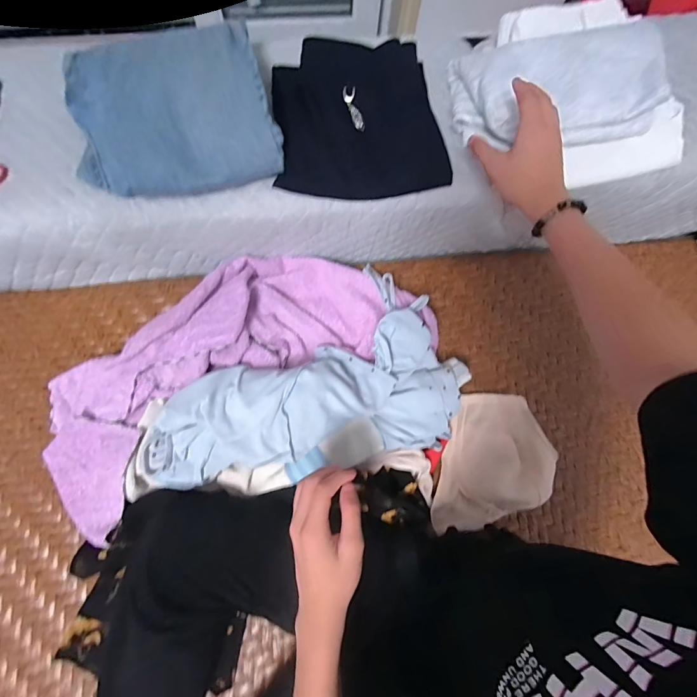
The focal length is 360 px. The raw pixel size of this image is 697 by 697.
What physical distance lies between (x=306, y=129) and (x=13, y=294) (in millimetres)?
580

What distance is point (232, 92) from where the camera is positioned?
445 mm

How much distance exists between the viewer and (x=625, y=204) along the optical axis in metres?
0.57

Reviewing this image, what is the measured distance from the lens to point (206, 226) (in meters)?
0.51

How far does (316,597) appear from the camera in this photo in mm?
320

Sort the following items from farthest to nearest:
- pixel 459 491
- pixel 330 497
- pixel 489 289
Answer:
pixel 489 289 → pixel 459 491 → pixel 330 497

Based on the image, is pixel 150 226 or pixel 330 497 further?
pixel 150 226

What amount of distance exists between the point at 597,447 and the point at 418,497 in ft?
1.03

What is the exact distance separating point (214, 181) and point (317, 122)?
16.4cm

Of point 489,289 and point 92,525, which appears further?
point 489,289

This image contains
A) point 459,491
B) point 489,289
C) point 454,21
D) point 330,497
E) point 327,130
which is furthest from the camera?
point 454,21

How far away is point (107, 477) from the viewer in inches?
19.77

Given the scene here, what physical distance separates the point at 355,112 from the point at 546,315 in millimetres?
458

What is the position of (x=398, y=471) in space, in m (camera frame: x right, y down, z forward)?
(0.074, 0.181, 0.525)

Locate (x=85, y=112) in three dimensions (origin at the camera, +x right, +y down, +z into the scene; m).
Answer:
(-0.316, -0.284, 0.429)

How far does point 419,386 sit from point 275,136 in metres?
0.38

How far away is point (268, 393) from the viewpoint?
0.48m

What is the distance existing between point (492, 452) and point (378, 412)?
0.672ft

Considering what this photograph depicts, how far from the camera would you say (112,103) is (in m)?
0.43

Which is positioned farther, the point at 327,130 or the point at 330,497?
the point at 327,130

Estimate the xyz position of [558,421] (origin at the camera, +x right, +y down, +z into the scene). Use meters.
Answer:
(0.351, 0.121, 0.594)

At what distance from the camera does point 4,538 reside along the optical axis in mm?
512

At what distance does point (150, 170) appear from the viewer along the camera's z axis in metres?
0.43
